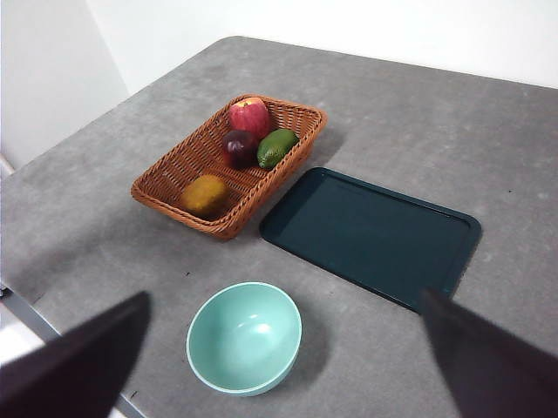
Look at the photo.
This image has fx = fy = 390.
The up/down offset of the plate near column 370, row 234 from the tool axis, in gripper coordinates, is 153mm down.
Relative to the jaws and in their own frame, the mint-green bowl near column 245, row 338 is 47mm left, 232mm down and 265mm forward.
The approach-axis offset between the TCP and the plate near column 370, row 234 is 376mm.
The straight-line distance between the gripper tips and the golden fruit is 444mm.
